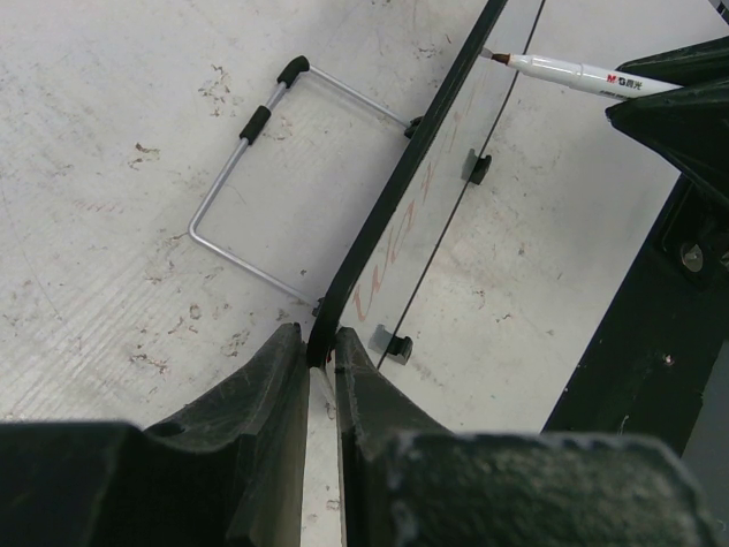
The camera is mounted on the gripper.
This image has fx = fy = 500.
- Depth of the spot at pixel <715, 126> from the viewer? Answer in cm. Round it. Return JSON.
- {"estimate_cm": 20}
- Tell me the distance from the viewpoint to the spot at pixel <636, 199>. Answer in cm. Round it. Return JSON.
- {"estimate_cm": 48}
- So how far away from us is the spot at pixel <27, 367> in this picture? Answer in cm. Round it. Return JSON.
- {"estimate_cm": 26}
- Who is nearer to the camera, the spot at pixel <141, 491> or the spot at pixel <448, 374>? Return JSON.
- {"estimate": "spot at pixel <141, 491>"}
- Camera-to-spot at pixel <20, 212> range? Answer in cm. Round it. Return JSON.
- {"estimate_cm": 28}
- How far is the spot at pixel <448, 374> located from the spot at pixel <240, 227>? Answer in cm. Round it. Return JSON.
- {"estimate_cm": 18}
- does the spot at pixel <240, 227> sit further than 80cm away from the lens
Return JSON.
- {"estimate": false}
